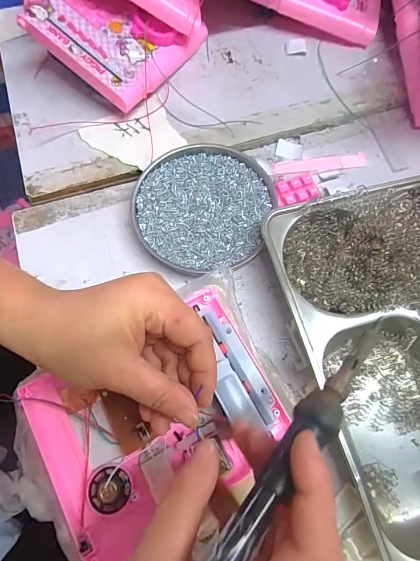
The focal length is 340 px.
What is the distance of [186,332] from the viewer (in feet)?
0.647

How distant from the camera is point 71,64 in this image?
34.4cm

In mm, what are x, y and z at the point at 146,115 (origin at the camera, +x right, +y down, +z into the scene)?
(-70, -182, 379)

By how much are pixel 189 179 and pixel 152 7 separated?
17.8 cm

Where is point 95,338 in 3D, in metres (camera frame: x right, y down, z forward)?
(-0.064, 0.032, 0.192)

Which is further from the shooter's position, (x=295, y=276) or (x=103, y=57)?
(x=103, y=57)

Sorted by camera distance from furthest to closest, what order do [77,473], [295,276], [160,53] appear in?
[160,53]
[295,276]
[77,473]

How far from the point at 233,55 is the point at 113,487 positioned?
459mm

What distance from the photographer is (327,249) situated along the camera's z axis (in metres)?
0.294

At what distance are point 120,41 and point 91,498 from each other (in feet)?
1.352

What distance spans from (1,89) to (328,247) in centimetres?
112.1

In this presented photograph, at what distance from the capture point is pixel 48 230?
347 millimetres

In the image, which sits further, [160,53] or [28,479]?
[160,53]

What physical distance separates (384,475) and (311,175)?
284 millimetres

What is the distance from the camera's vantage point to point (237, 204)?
34.0 centimetres

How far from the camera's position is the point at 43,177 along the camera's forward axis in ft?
1.152

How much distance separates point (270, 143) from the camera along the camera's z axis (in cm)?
37.8

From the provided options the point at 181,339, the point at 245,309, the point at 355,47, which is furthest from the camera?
the point at 355,47

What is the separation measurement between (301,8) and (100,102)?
25.7 cm

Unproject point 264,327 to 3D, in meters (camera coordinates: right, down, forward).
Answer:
(0.050, 0.043, 0.316)

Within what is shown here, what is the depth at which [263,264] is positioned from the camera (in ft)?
1.088

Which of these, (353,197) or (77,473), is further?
(353,197)

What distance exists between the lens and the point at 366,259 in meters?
0.286
